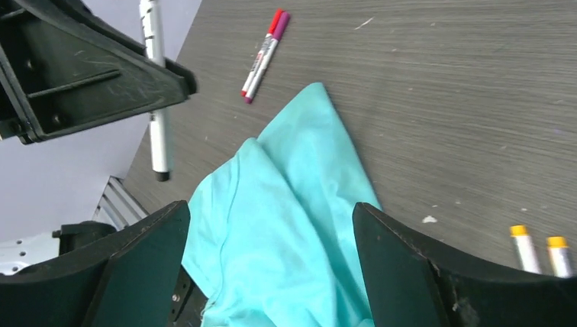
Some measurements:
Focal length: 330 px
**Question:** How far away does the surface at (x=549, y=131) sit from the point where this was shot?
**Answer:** About 0.254 m

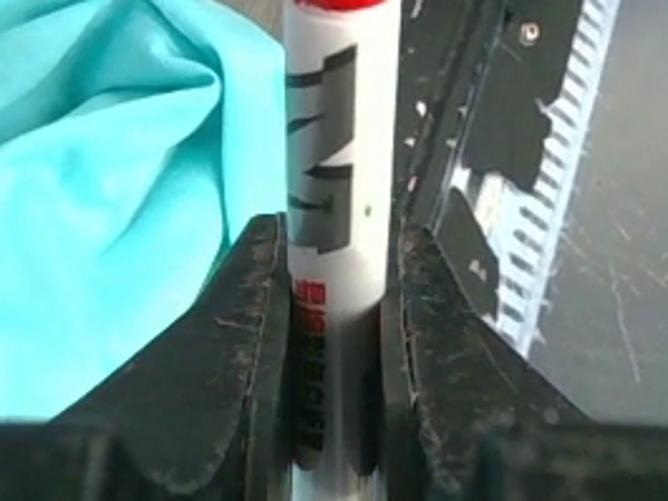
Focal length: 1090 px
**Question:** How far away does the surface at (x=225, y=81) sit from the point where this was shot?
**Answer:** About 0.330 m

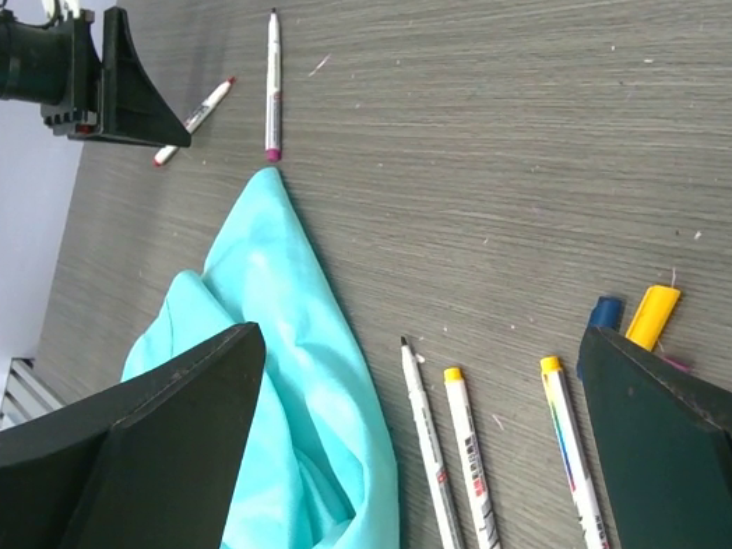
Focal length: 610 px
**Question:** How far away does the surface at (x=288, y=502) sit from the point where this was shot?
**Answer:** About 0.362 m

